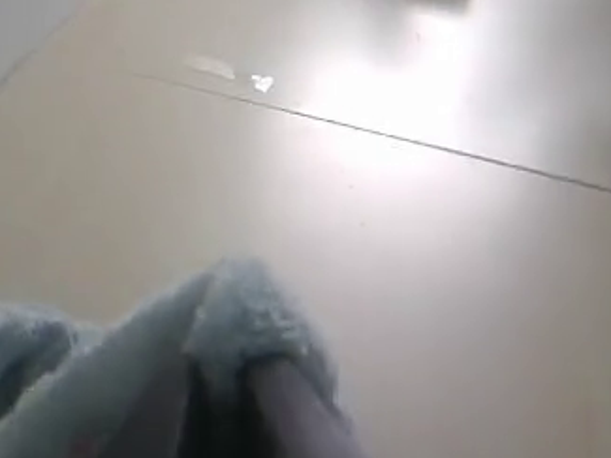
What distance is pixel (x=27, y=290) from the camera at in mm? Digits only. 529
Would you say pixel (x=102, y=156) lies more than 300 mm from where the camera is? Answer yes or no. Yes.
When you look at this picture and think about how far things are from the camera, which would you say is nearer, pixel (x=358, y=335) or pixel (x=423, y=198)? pixel (x=358, y=335)
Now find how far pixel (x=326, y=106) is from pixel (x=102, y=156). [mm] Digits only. 227
